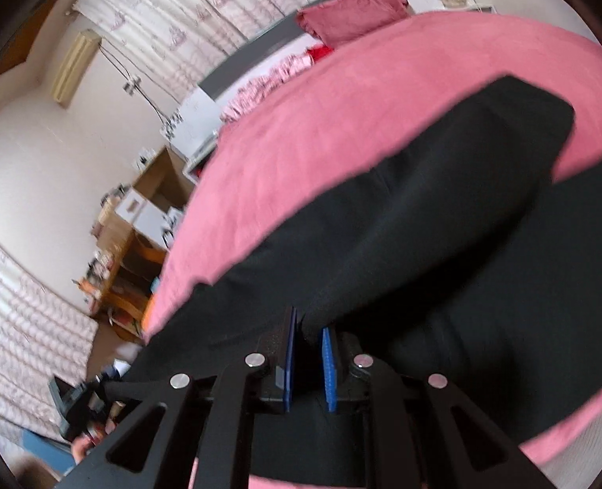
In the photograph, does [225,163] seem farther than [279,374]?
Yes

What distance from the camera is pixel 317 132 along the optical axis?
1.428 feet

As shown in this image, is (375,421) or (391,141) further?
(391,141)

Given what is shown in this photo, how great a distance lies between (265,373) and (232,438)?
33mm

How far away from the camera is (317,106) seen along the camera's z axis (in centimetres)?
52.9

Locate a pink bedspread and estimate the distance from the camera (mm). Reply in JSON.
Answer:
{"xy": [306, 129], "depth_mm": 478}

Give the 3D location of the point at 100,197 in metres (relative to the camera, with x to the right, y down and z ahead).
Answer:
(-1.630, -0.397, 1.464)

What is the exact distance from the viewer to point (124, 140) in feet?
5.055

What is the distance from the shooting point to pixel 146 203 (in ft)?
4.440

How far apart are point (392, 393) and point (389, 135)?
308 millimetres

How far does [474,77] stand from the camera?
0.250 metres

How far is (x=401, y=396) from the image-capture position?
62mm

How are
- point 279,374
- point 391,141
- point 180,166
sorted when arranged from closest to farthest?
point 279,374 < point 391,141 < point 180,166

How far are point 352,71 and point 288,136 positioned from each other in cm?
32.1

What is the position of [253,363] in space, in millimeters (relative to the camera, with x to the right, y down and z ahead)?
(-17, 43, 80)

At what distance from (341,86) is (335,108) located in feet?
0.475

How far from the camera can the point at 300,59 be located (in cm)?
105.9

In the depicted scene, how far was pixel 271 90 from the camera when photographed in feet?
3.819
